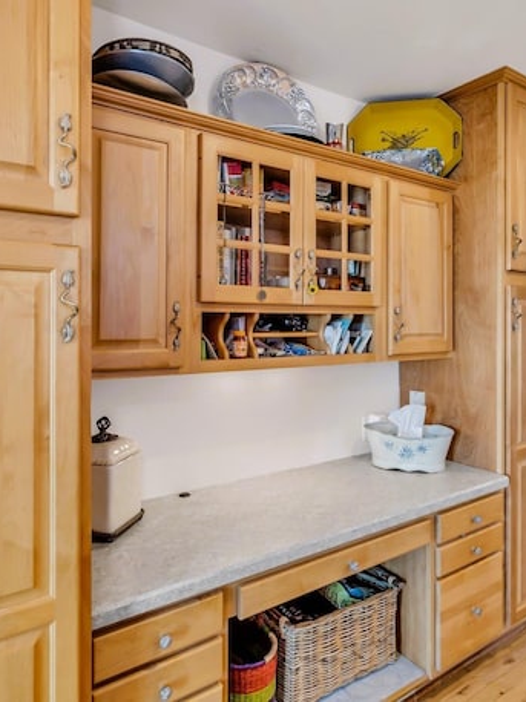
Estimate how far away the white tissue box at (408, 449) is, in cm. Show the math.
Edges: (365, 436), (453, 441)
True size ≈ 37.3 cm
Size in pixels = √((453 - 365)² + (441 - 436)²) = 88 px
Focal length ≈ 500 px
Depth = focal length · true size / size in pixels = 500 · 37.3 / 88 = 211.9 cm
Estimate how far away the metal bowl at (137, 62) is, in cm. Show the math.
Edges: (92, 53), (195, 81)
True size ≈ 30.6 cm
Size in pixels = √((195 - 92)² + (81 - 53)²) = 107 px
Depth = focal length · true size / size in pixels = 500 · 30.6 / 107 = 143.0 cm
